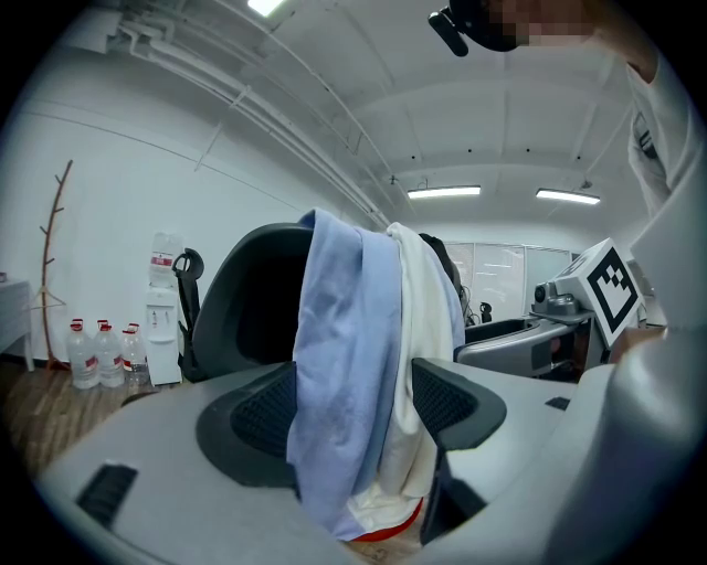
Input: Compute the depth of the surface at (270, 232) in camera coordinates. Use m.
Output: 0.108m
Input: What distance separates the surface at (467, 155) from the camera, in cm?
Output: 215.7cm
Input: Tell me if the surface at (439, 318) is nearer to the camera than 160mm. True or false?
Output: True
